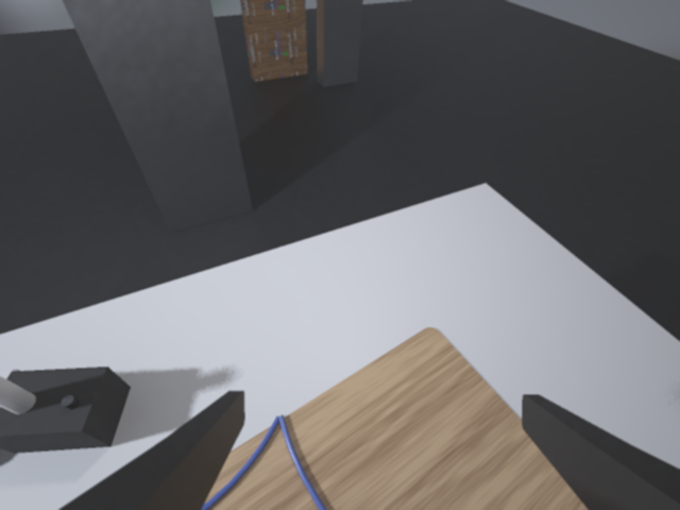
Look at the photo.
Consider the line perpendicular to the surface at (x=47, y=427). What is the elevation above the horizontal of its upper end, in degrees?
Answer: Roughly 88°
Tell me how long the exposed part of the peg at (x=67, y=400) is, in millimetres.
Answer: Roughly 9 mm
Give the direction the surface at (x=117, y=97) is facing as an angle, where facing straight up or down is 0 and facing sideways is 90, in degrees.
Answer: Roughly 90°
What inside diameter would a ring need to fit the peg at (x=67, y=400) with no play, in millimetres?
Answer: Roughly 9 mm
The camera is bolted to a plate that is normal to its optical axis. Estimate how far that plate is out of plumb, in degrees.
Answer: Roughly 48°
